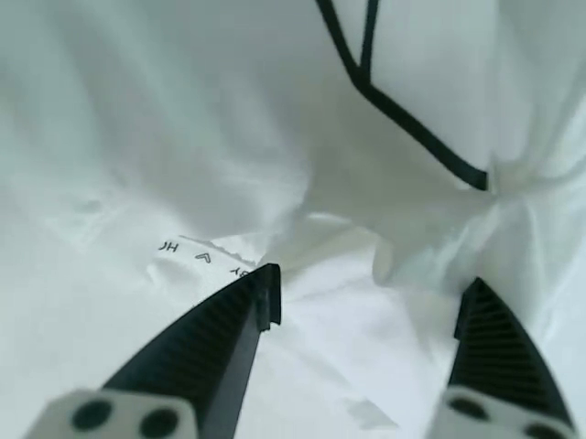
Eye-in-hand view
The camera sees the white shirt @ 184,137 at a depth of 12.6 centimetres.
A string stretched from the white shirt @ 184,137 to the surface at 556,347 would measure 15.0 centimetres.
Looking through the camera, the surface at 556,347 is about 15.2 centimetres away.
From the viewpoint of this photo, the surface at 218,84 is 11.8 centimetres away.
